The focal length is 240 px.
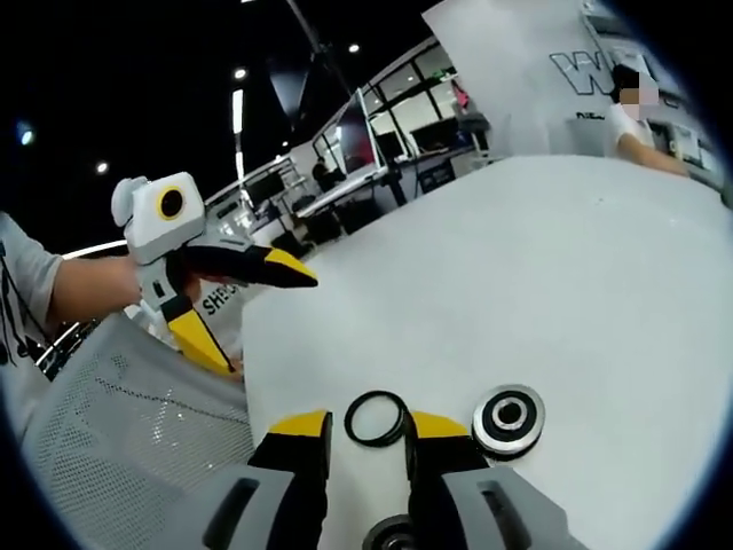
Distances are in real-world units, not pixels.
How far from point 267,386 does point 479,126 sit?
7.734ft

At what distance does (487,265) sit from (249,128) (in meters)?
3.94

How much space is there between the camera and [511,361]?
14.1cm

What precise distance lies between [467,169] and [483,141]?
384mm

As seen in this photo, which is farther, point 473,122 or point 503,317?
point 473,122

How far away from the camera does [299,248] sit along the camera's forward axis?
3.15 meters

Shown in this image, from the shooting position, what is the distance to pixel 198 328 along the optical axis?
0.381 ft

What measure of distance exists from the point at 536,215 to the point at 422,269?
0.20 meters

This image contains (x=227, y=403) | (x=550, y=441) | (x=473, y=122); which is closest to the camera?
(x=550, y=441)

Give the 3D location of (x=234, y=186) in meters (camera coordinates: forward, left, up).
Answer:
(3.752, 2.536, 1.985)

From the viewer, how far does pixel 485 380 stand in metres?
0.14

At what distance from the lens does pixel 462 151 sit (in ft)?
5.57

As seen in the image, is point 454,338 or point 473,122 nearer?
point 454,338

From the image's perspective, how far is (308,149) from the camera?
389.0 cm

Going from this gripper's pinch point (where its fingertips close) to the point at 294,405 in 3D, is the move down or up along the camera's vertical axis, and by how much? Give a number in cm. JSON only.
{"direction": "down", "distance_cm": 3.9}

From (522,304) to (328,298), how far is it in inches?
9.56

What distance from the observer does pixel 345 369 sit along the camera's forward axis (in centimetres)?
20.6

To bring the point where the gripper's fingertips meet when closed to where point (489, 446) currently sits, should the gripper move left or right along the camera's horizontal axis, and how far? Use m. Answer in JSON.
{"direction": "right", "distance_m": 0.056}

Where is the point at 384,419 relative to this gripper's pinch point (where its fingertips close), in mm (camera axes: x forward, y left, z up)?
(24, -7, -26)

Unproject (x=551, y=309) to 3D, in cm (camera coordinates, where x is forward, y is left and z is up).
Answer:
(15.5, -14.8, -1.5)

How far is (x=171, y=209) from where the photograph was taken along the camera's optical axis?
0.14 meters

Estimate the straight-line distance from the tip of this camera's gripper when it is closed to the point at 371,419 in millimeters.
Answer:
39

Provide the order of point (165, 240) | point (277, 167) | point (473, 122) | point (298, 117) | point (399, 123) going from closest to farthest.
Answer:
point (165, 240)
point (298, 117)
point (473, 122)
point (399, 123)
point (277, 167)

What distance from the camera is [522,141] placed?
1358mm

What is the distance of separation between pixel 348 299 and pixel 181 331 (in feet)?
0.70

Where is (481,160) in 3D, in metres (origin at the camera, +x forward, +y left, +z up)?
(1.644, -0.936, 1.083)

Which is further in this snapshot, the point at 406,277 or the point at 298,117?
the point at 298,117
